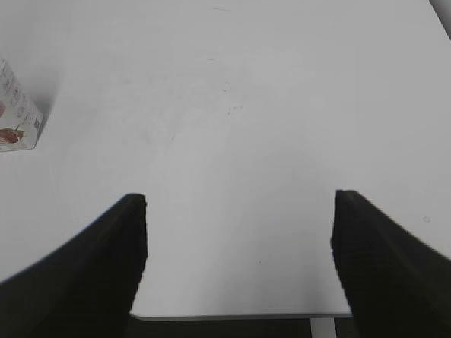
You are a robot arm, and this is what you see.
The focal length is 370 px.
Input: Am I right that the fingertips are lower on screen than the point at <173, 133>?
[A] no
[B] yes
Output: [B]
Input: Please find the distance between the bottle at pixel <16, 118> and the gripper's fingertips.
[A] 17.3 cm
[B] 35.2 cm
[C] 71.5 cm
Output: [B]
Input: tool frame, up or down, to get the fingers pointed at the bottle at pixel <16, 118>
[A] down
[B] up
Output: [A]
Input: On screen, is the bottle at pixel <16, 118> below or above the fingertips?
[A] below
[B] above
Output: [B]
